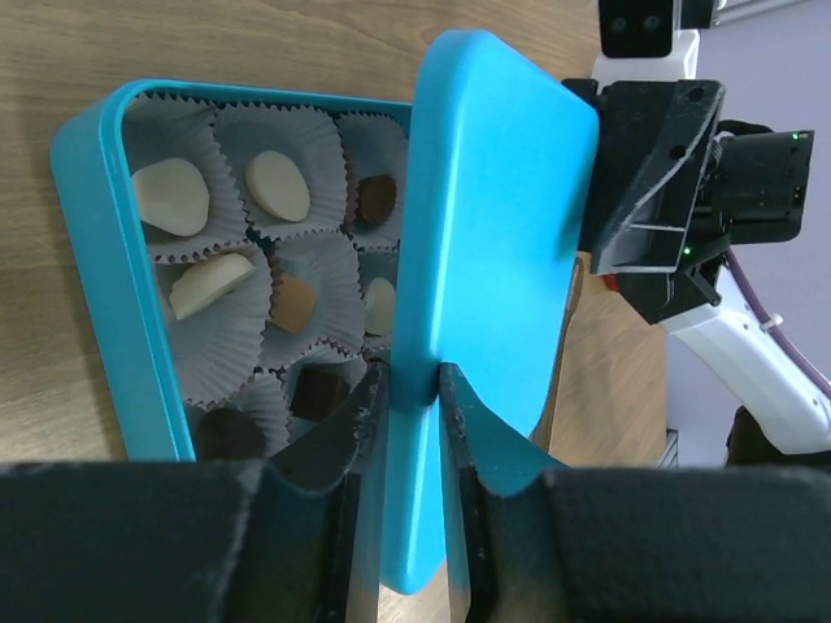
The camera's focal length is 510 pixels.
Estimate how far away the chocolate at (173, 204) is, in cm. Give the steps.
Physical span ≈ 3.1 cm
Endpoints: (166, 159), (179, 235)
Span in pixels = √((179 - 166)² + (235 - 159)²) = 77 px
Depth = focal length · physical span / span in pixels = 510 · 3.1 / 77 = 20.5 cm
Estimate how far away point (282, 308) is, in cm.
24.9
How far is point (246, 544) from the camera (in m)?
0.034
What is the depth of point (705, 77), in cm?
82.5
